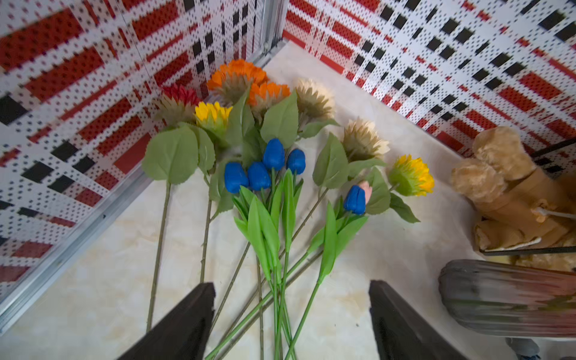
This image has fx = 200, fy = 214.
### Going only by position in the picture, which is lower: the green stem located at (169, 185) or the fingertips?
the fingertips

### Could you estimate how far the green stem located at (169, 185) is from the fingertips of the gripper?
27.1 cm

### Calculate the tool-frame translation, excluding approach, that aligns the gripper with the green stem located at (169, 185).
left 17.8 cm and down 5.5 cm

